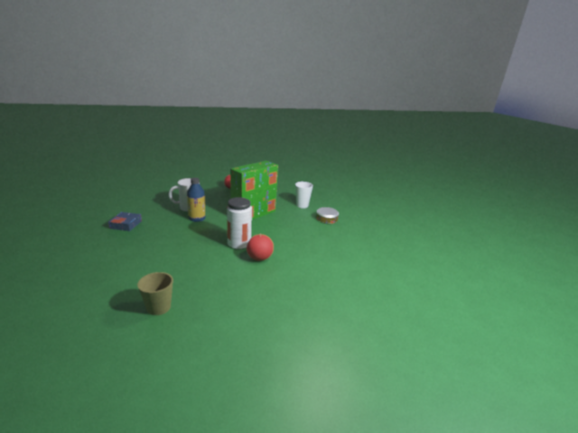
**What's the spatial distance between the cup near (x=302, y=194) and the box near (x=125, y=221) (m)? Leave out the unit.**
0.66

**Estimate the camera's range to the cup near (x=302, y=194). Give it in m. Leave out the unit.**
1.37

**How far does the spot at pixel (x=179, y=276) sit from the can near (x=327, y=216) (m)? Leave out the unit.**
0.59

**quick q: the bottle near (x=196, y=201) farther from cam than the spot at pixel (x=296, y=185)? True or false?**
False

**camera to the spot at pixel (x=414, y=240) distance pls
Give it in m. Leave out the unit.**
1.21

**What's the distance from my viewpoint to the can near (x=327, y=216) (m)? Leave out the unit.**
1.27

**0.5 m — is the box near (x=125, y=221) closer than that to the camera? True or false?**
False

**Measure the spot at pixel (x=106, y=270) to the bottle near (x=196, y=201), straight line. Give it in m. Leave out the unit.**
0.37

